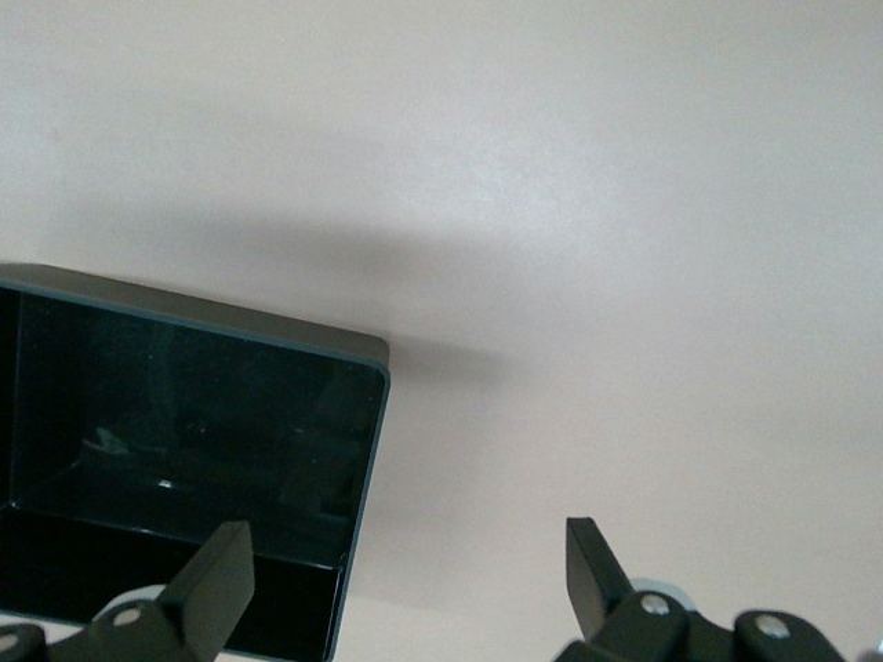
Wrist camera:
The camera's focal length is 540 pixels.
What lateral offset do the fingertips have to make up to be aligned with the box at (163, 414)? Tell me briefly.
Approximately 21.9 centimeters to the left.
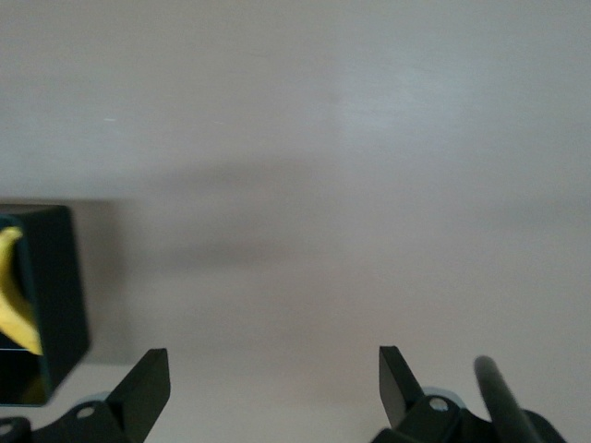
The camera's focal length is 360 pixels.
What lateral offset do the fingertips have to make up to be aligned with the banana? Tell me briefly.
Approximately 32.3 centimeters to the left.
